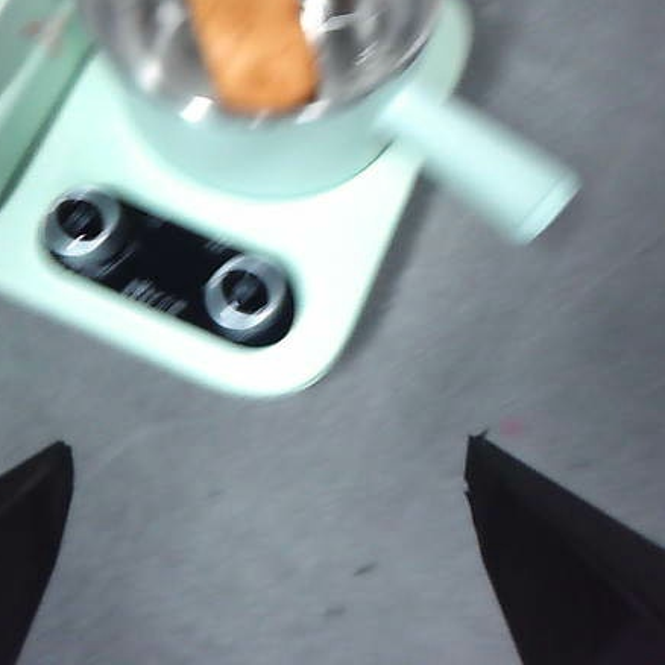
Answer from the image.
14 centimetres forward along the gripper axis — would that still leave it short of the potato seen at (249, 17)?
yes
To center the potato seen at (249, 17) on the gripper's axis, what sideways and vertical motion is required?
left 0.8 centimetres, up 7.8 centimetres
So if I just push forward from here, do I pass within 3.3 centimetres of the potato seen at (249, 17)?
no
